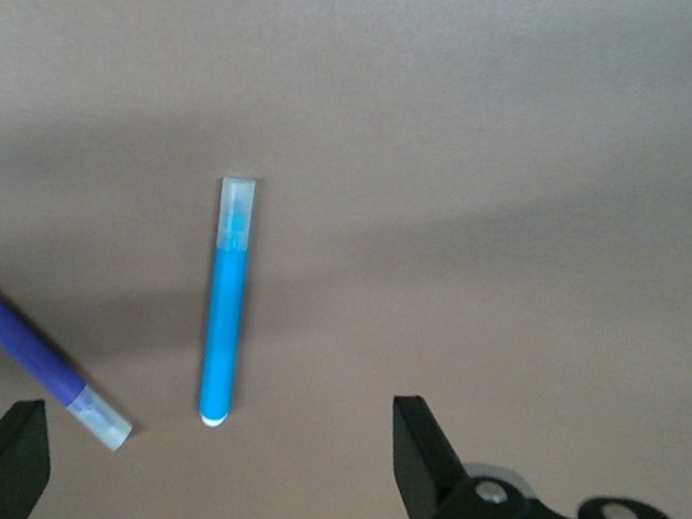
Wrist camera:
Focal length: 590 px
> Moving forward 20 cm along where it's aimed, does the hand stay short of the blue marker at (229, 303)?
no
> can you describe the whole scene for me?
a bright blue marker and a purple-blue one, both with clear caps, lie on a plain greyish-brown surface. the purple-blue one is cut off by the left edge of the photo. black gripper fingers poke in along the bottom, and soft shadows fall across the surface.
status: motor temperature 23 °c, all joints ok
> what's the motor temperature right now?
the motor temperature is 23 °c.
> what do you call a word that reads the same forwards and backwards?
it's called a palindrome.
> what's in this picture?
it shows two capped markers lying on a plain greyish-brown surface, with black gripper parts at the bottom edge.
